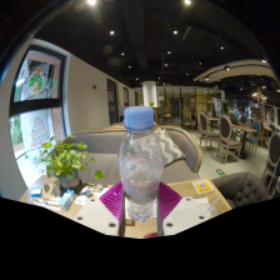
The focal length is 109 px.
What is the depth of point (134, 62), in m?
3.34
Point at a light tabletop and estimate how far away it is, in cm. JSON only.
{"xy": [221, 204], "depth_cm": 30.2}
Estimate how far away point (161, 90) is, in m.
5.57
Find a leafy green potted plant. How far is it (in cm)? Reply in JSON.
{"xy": [60, 160], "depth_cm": 38.5}
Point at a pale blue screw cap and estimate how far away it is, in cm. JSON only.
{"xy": [139, 118], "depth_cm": 8.0}
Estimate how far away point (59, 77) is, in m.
1.24
